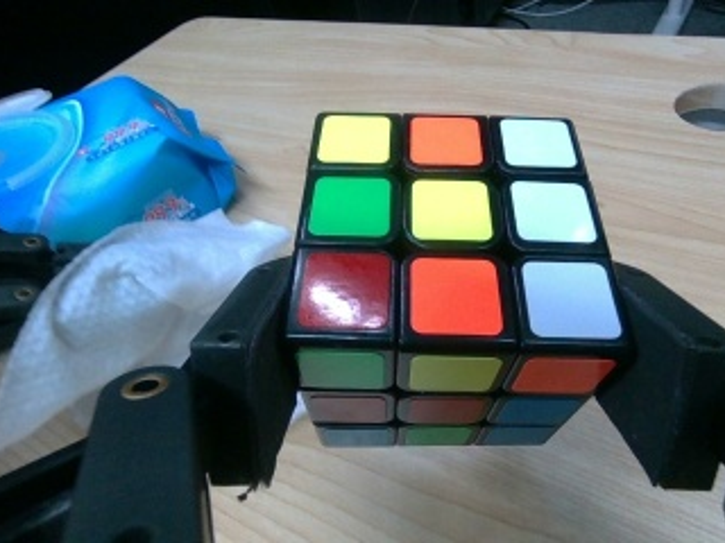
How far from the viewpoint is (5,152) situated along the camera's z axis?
0.927ft

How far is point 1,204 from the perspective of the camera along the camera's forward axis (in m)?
0.256

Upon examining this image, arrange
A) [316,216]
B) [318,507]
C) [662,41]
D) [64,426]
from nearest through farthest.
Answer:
[316,216] < [318,507] < [64,426] < [662,41]

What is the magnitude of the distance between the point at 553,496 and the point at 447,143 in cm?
13.4

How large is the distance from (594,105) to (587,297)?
279 mm

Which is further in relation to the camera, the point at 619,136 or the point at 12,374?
the point at 619,136

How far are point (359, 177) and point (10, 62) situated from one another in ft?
2.885

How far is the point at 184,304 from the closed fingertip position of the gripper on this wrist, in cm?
10.6

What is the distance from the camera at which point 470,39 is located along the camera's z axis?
0.398 meters

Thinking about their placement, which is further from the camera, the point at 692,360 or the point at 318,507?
the point at 318,507

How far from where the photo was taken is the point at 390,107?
355 millimetres

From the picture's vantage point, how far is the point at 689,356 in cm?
5.8

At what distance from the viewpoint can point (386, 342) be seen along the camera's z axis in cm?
6.8

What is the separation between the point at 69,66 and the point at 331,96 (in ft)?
2.102

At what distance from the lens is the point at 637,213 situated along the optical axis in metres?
0.234

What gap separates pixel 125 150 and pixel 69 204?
0.039 m

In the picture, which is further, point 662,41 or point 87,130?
point 662,41

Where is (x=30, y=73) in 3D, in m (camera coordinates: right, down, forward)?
(-0.496, -0.298, 0.768)

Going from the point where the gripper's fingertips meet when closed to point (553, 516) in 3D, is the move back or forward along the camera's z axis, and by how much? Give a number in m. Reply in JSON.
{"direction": "forward", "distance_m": 0.047}

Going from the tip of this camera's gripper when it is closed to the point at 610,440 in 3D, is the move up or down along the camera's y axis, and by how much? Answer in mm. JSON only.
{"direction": "down", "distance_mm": 54}

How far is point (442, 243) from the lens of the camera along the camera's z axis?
75mm

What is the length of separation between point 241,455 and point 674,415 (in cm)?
5.8

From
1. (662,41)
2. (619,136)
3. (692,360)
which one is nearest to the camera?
(692,360)

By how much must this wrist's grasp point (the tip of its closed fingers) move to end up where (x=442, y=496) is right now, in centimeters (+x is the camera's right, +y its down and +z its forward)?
(1.2, 7.3, 6.0)

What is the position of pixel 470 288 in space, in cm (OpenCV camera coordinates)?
(1.6, 0.2, 7.1)

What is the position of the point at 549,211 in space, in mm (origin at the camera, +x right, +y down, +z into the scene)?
(30, -10, 78)

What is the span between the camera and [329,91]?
0.392 m
